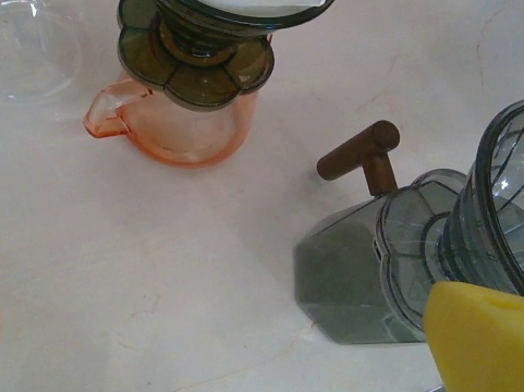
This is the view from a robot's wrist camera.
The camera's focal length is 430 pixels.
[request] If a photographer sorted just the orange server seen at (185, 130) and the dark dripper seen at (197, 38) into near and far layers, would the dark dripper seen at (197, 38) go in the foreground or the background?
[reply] the foreground
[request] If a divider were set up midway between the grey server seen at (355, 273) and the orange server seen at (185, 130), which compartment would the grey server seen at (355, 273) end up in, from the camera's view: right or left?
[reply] right
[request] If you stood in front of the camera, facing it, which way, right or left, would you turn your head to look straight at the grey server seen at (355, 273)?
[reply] left
